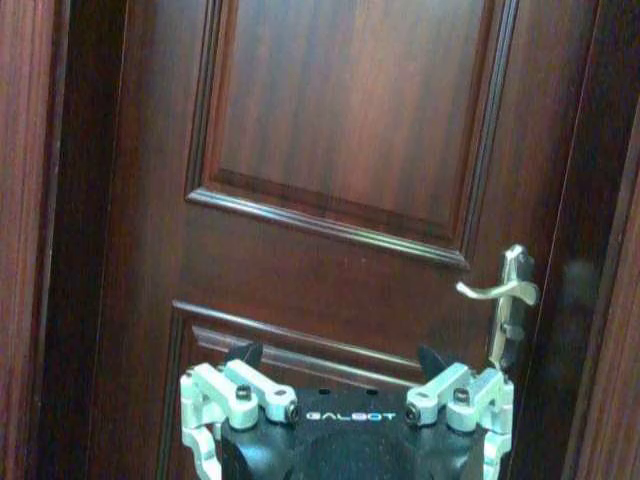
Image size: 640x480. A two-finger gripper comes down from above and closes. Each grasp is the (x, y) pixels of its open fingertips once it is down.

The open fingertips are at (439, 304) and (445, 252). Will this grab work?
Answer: No

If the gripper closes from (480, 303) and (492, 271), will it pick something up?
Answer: Yes

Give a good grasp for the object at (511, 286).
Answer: [[486, 302], [489, 271]]

